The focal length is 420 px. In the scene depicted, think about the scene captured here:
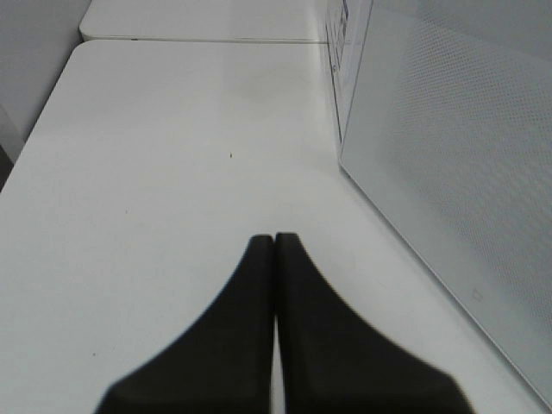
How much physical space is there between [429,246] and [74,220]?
33.3 centimetres

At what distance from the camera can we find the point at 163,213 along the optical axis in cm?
42.4

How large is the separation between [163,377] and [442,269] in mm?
347

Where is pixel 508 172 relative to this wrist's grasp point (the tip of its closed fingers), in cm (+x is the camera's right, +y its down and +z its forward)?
(14.6, -4.1, 14.7)

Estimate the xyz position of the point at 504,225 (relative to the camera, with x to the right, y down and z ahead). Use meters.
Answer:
(0.152, 0.025, 0.285)

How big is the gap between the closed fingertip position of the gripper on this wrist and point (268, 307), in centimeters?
3.2

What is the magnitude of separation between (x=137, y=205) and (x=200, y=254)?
3.56 inches

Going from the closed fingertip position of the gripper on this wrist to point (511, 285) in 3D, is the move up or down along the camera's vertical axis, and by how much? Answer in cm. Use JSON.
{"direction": "down", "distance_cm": 3.6}

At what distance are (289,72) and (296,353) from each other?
541 millimetres

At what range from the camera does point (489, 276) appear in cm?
31.6

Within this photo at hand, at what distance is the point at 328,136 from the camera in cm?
49.7

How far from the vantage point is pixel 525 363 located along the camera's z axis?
316mm

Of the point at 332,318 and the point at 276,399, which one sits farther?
the point at 276,399

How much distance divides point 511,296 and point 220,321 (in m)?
0.291

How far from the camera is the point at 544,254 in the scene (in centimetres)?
26.4

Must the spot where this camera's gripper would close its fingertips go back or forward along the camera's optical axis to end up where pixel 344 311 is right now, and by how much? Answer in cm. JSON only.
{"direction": "back", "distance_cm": 4.0}

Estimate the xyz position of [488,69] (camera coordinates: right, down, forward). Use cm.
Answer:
(12.6, -7.0, 25.3)

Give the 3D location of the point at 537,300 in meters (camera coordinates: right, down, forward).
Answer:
(0.173, 0.074, 0.282)

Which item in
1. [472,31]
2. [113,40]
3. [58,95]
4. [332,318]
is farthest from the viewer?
[113,40]

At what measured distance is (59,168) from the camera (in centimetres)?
46.2

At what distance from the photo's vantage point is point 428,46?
288mm

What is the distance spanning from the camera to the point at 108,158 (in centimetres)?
47.3

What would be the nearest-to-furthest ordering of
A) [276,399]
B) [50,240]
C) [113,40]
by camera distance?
[276,399]
[50,240]
[113,40]

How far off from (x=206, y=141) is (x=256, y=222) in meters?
0.130

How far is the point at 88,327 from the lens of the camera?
34.9 cm

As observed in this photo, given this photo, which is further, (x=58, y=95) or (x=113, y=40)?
(x=113, y=40)

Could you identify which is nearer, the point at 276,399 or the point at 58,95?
the point at 276,399
